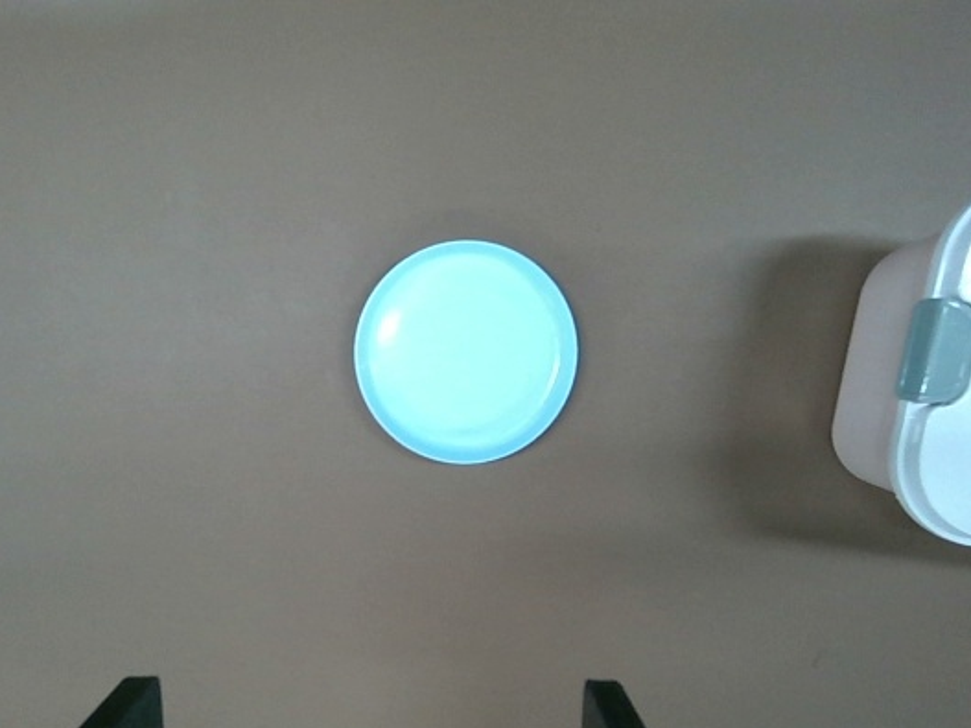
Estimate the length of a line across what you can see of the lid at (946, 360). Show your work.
Actual span ≈ 19.6 cm
Edges: (946, 231), (946, 537)
Span in pixels = 537 − 231 = 306 px
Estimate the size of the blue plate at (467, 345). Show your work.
Actual span ≈ 18.5 cm
Edges: (466, 242), (466, 463)
Span in pixels = 463 − 242 = 221 px
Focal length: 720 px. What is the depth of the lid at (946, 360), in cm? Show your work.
Depth = focal length × actual span / span in pixels = 720 × 19.6 / 306 = 46.1 cm
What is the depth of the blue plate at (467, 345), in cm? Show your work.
Depth = focal length × actual span / span in pixels = 720 × 18.5 / 221 = 60.3 cm
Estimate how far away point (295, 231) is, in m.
0.613
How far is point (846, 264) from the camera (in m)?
0.589
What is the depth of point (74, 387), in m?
0.641
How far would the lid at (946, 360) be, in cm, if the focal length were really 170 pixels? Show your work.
Depth = focal length × actual span / span in pixels = 170 × 19.6 / 306 = 10.9 cm
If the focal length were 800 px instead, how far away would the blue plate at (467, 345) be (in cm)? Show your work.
Depth = focal length × actual span / span in pixels = 800 × 18.5 / 221 = 67.0 cm
